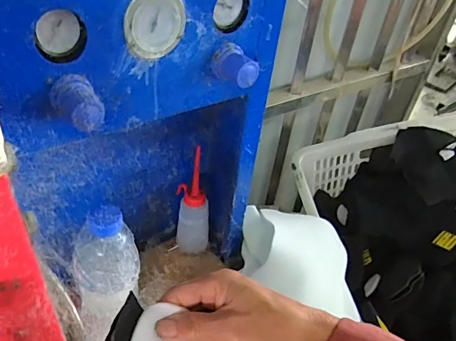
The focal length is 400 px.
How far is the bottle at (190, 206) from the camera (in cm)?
63.0
